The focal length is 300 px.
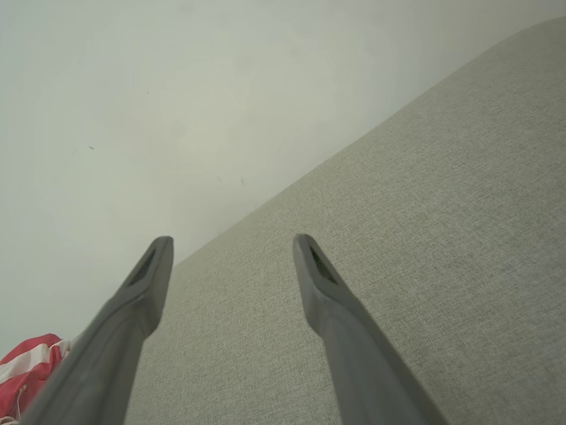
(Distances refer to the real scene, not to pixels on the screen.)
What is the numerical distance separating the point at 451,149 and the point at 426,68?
0.332 metres

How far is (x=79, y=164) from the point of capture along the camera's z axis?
0.577 meters

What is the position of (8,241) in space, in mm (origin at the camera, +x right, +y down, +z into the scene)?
(-664, 67, 642)

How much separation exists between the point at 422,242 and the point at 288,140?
1.320 ft

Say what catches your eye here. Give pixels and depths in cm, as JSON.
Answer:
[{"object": "garment", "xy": [13, 382], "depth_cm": 40.3}]

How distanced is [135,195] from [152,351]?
0.384 metres

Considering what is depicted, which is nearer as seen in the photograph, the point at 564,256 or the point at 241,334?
the point at 564,256

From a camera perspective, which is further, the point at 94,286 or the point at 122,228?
the point at 94,286

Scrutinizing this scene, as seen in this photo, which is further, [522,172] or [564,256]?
[522,172]

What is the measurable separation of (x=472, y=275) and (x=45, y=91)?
688 millimetres

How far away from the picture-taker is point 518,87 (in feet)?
1.023

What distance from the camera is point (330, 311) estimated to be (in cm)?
8.2

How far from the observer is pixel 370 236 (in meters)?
0.268

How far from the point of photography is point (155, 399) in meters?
0.269

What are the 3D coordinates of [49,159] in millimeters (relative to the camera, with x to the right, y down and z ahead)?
(-475, -112, 568)

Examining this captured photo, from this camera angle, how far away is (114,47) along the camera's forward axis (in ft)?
1.631

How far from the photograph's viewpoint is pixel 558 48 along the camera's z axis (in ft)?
1.073

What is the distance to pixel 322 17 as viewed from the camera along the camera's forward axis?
510 millimetres
